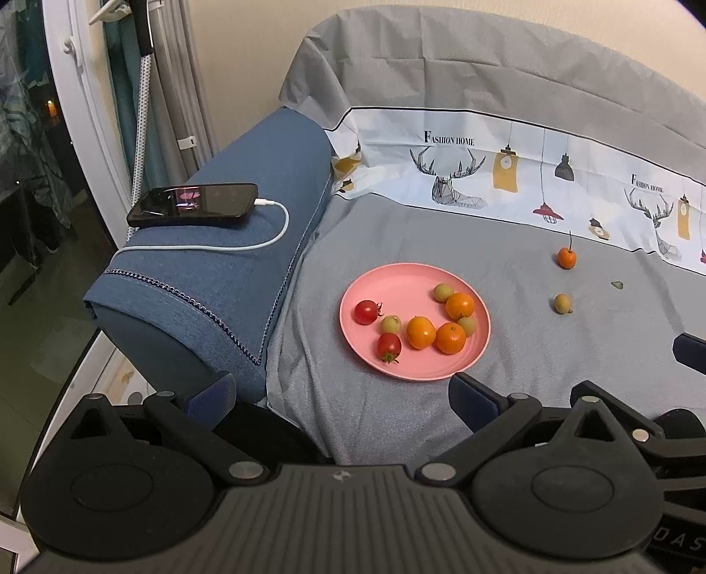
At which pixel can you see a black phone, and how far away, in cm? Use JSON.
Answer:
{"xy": [193, 205], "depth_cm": 34.5}

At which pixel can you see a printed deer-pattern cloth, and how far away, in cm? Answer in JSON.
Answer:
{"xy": [508, 177], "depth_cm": 67.9}

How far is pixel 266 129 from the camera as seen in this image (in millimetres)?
578

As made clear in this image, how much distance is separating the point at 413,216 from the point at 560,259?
295 millimetres

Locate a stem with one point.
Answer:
(571, 241)

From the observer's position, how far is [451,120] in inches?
25.62

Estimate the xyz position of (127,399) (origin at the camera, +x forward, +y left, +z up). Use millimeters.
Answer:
(803, 660, -317)

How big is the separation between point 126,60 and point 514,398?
3.215 feet

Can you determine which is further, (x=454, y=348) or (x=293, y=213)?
(x=293, y=213)

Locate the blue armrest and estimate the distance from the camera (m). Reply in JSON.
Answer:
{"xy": [220, 274], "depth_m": 0.310}

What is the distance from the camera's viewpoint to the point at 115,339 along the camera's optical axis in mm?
293

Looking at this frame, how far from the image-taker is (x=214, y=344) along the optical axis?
0.912ft

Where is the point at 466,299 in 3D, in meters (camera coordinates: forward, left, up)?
(0.414, -0.161, -0.005)

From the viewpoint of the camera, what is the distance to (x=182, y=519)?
0.04 m

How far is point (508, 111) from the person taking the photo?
0.60 m

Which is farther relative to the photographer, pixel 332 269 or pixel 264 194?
pixel 332 269

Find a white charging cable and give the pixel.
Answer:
(247, 248)

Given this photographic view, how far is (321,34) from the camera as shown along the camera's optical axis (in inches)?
22.80

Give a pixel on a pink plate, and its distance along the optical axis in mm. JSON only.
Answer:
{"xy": [397, 282], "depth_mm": 475}

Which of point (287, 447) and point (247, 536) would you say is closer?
point (247, 536)

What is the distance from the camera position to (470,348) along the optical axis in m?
0.39

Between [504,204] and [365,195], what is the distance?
1.011 feet

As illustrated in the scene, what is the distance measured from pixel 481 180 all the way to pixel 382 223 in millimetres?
301
